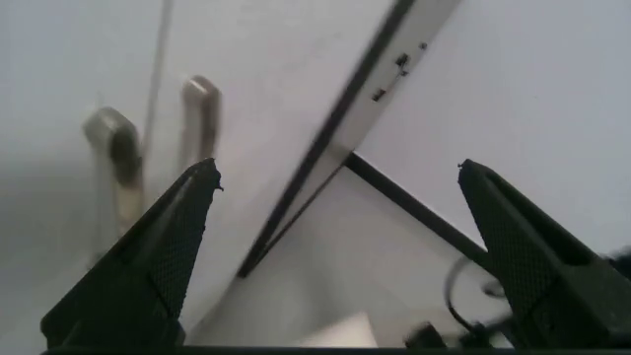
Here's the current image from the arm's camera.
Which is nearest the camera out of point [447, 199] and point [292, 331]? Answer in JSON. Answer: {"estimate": "point [292, 331]"}
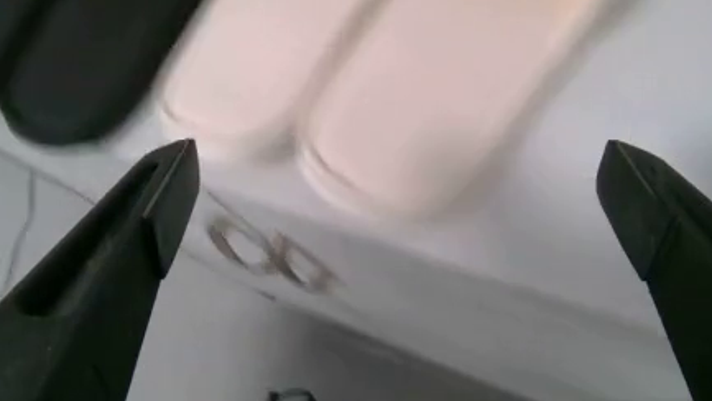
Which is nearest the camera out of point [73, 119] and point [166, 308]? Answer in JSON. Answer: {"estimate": "point [73, 119]"}
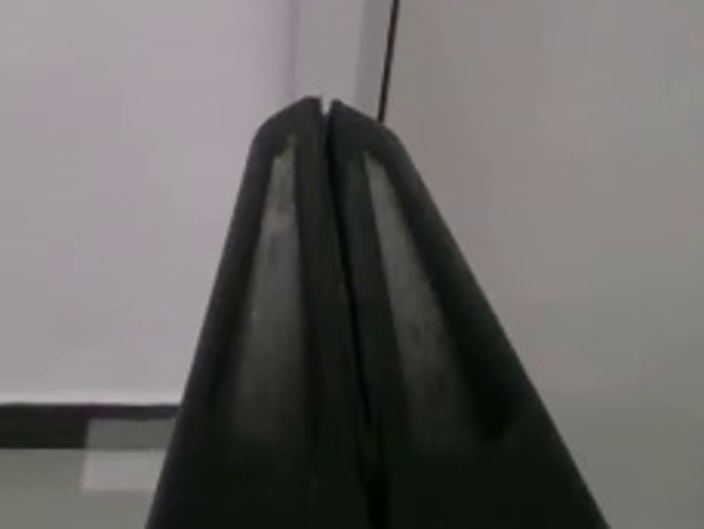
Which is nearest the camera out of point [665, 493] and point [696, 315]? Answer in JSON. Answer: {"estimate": "point [696, 315]"}
